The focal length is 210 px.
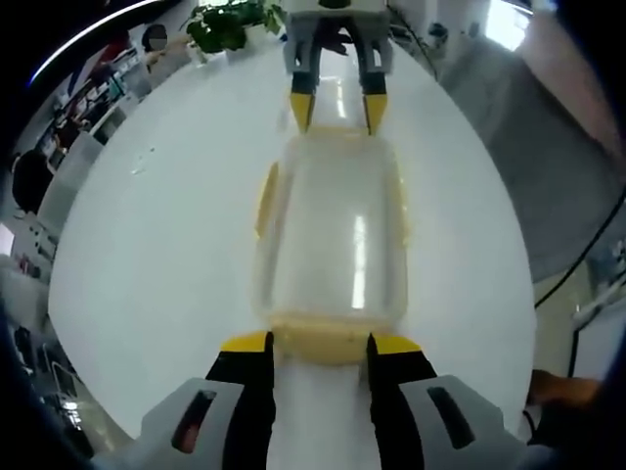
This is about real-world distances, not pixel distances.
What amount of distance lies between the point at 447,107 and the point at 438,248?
0.28 meters

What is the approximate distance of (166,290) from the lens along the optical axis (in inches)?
6.85

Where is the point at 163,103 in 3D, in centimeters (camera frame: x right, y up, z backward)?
(-51.7, 43.8, -43.8)

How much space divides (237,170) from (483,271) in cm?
29.2

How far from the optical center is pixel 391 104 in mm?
268

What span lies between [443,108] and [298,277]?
14.26 inches

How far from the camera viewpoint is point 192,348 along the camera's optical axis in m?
0.15

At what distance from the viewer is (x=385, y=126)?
0.794 ft

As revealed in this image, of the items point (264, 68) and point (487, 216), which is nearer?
point (487, 216)

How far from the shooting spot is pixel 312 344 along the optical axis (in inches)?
4.80

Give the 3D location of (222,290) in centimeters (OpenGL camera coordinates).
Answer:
(-8.8, -5.0, -17.1)

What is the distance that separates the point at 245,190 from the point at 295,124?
12.1 cm

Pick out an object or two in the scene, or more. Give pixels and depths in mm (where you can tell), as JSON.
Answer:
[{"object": "table", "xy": [166, 255], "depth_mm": 192}, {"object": "clear container", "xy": [333, 230]}]

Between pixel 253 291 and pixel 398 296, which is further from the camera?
pixel 253 291

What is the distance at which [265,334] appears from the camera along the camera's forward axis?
10.1 cm

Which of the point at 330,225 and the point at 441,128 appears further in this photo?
the point at 441,128

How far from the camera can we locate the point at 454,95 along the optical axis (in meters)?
0.28

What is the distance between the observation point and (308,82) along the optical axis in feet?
0.55
